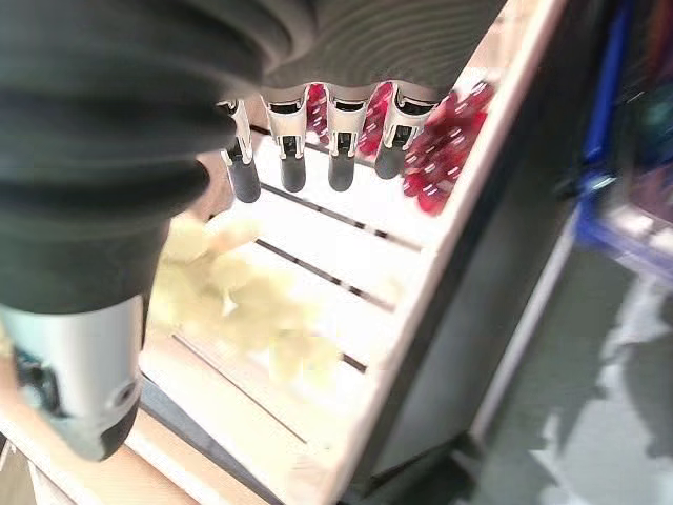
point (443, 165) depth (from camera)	33 cm
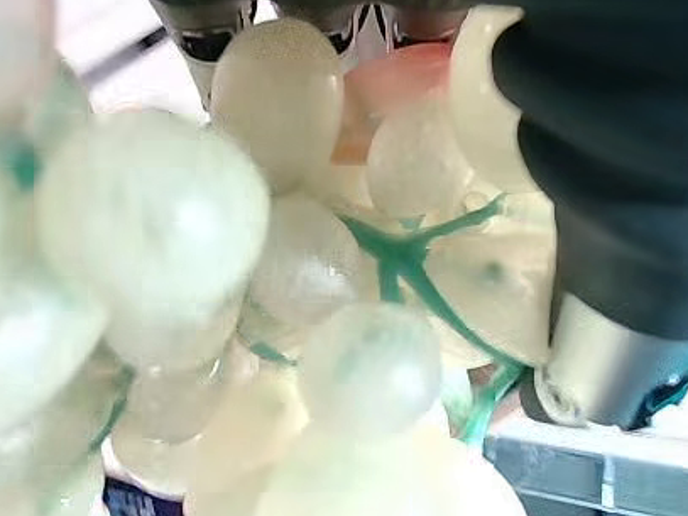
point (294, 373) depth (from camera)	10 cm
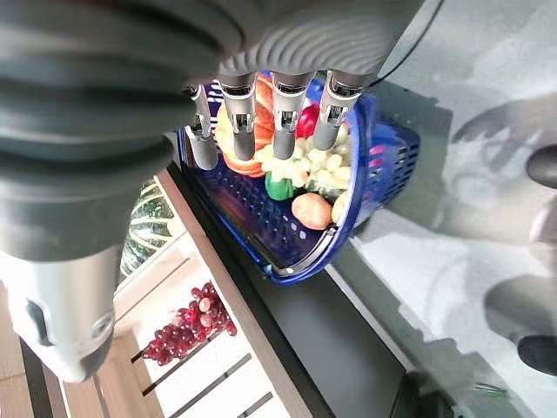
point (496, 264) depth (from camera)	56 cm
